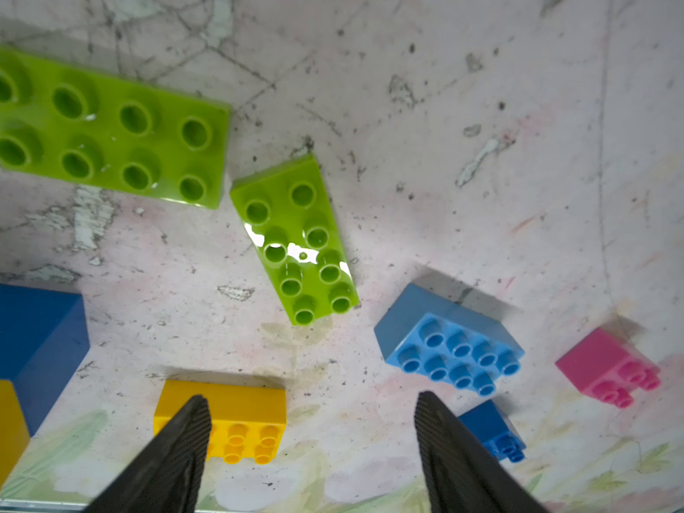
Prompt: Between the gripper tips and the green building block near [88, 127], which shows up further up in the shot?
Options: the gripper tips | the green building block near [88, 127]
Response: the green building block near [88, 127]

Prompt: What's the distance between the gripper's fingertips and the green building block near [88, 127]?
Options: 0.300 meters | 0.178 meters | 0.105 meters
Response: 0.105 meters

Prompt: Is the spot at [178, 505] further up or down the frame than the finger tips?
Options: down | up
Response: down

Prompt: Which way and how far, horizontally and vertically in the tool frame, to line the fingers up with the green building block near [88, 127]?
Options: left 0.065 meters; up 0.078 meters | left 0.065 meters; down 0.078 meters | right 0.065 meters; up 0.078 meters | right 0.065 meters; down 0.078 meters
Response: left 0.065 meters; up 0.078 meters

